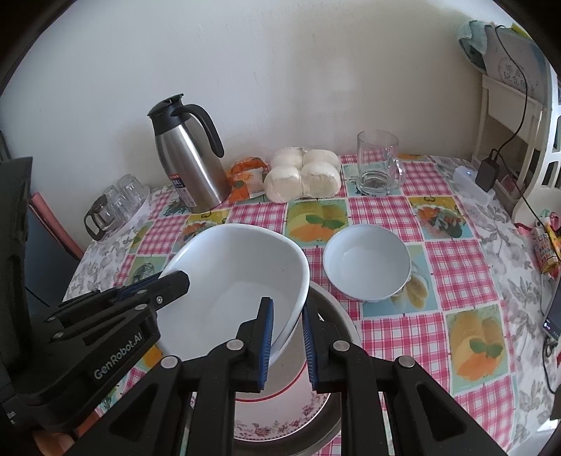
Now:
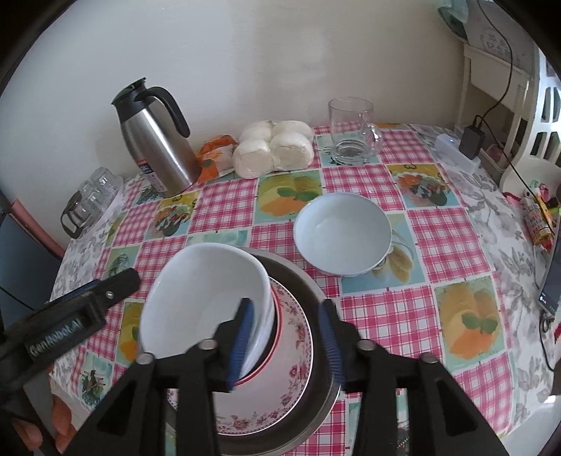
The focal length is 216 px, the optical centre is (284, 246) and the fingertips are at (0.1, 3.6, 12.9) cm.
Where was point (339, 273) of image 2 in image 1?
[362, 298]
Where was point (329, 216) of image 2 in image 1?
[355, 245]
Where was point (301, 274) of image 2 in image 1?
[329, 297]
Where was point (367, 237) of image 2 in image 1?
[389, 266]
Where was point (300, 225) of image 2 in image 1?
[328, 252]
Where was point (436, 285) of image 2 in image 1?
[448, 312]
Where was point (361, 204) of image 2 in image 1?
[384, 235]
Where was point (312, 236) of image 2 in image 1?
[339, 263]
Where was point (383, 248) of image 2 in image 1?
[402, 277]
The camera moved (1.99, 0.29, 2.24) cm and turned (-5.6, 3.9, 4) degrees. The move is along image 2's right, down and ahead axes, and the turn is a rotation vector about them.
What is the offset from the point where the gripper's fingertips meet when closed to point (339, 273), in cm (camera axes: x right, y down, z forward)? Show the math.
Same point in image 1: (362, 298)
Lens distortion: small
With the camera's turn undone = (362, 298) rotated by (5.6, -3.9, -4) degrees = (347, 270)
Disparity in x = 347 - 339 = 8 px, too small to triangulate
Estimated depth ~ 21.2 cm
Right of the camera ~ 5.6 cm
Down from the camera ~ 2.7 cm
From the fingertips = (right, down, depth) - fingertips = (5.6, 2.7, 21.2) - (0.1, 3.6, 12.9) = (5.5, -0.9, 8.3) cm
Would closing now pinch that exact spot? no
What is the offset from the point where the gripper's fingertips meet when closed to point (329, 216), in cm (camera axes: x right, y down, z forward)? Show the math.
Same point in image 1: (355, 245)
Lens distortion: small
With the camera's turn undone = (355, 245) rotated by (5.6, -3.9, -4) degrees = (338, 220)
Disparity in x = 338 - 329 = 9 px, too small to triangulate
Estimated depth ~ 27.7 cm
Right of the camera ~ 6.0 cm
Down from the camera ~ -4.0 cm
From the fingertips = (right, down, depth) - fingertips = (6.0, -4.0, 27.7) - (0.1, 3.6, 12.9) = (5.9, -7.6, 14.8) cm
Would closing now pinch that exact spot? no
